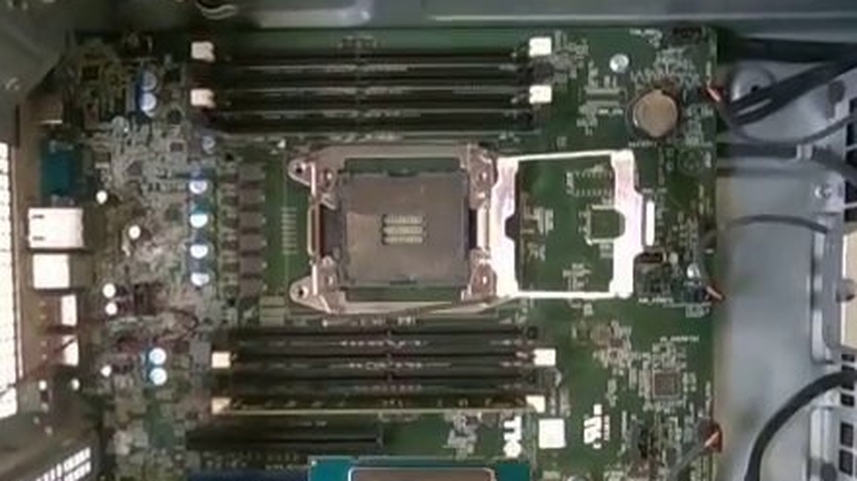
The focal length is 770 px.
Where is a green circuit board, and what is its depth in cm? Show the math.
Pixel: (606, 215)
Opposite edges: (104, 326), (710, 323)
Size in the image = √((710 − 104)² + (326 − 323)²) = 606 px
Real size ≈ 28.0 cm
Depth = focal length × real size ÷ size in the image = 770 × 28.0 ÷ 606 = 35.6 cm
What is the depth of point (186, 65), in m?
0.350
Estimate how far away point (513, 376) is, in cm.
35.1
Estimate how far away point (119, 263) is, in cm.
35.4
